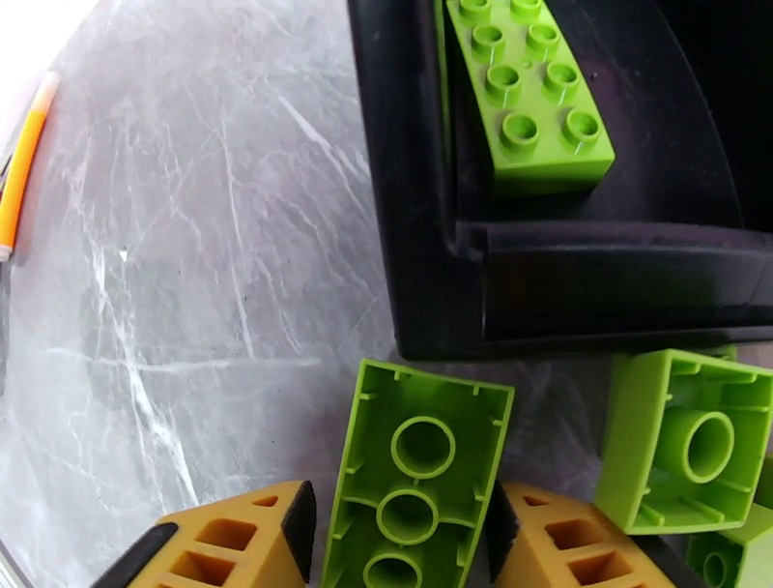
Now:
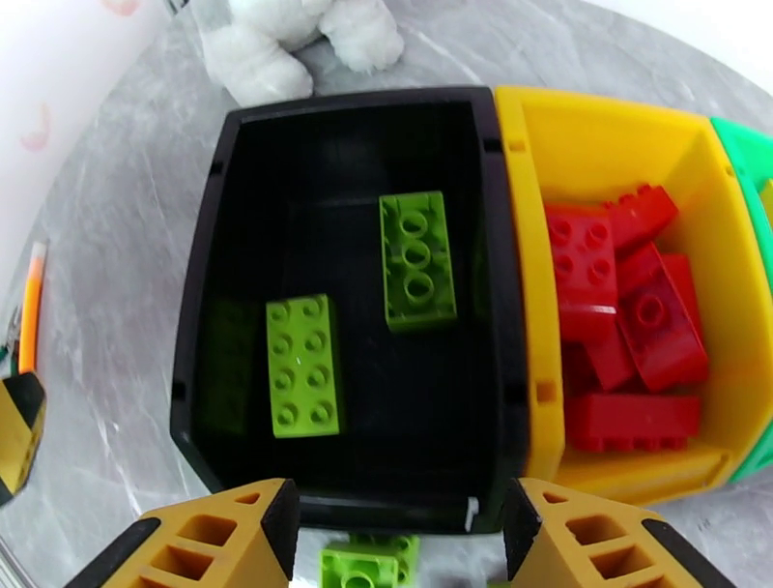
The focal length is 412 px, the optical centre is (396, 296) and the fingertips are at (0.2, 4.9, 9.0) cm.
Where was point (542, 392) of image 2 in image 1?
out of view
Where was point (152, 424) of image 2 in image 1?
[191, 230]
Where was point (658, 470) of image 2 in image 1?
out of view
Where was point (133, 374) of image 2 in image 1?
[168, 162]
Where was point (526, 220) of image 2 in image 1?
out of view
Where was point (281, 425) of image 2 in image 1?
[508, 150]
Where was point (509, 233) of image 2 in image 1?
out of view
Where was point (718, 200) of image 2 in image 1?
out of view
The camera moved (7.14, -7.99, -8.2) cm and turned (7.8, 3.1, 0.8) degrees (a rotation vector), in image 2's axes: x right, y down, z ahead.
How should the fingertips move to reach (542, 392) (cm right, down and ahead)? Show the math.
In image 1: out of view, so can't triangulate
Depth ≈ 11.3 cm
Right of the camera ≈ 4.3 cm
Down from the camera ≈ 2.8 cm
From the fingertips = (right, down, depth) - fingertips = (4.3, 2.8, 11.3) - (0.2, 4.9, 9.0) = (4.1, -2.1, 2.3) cm
Between the fingers? no
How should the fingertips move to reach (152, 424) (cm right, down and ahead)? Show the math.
In image 1: (191, 230)
Lens distortion: too large to triangulate
Depth ≈ 20.0 cm
Right of the camera ≈ -14.5 cm
Down from the camera ≈ 7.5 cm
From the fingertips = (right, down, depth) - fingertips = (-14.5, 7.5, 20.0) - (0.2, 4.9, 9.0) = (-14.7, 2.6, 11.0) cm
Between the fingers? no
